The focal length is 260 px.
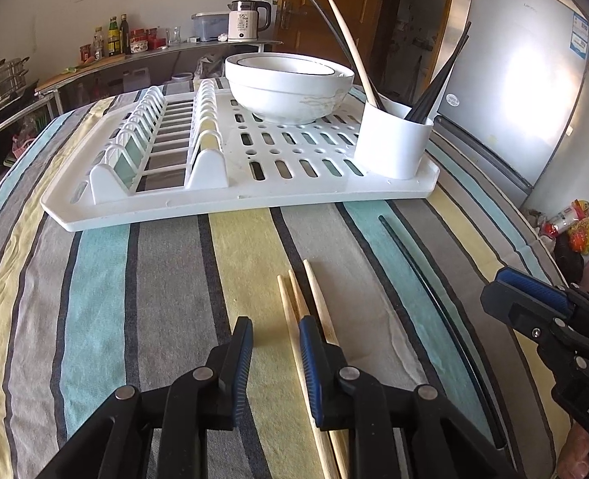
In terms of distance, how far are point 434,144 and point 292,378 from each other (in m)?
0.409

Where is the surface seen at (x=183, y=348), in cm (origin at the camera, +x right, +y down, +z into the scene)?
(-5.5, 5.4, 11.3)

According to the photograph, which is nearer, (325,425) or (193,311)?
(325,425)

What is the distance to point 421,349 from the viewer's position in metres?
0.131

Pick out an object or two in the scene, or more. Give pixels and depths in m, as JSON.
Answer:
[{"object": "wooden chopsticks", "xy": [300, 301], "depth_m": 0.142}]

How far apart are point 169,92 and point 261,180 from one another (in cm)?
33.3

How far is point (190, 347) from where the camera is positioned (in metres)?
0.114

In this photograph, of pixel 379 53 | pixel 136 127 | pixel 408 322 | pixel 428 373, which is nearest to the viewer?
pixel 428 373

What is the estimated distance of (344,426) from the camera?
0.058m

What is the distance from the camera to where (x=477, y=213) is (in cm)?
24.9

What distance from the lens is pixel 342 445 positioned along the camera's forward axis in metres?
0.089

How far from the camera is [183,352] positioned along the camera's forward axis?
11.2 cm

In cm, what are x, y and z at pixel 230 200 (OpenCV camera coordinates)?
(-4.4, -2.7, 17.3)

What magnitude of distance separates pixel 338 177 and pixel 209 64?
1.463 m

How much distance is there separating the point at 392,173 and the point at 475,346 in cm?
16.4

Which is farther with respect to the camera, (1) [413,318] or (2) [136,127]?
(2) [136,127]

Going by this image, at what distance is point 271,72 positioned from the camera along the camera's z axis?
0.700 ft

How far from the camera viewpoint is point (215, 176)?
0.177 m
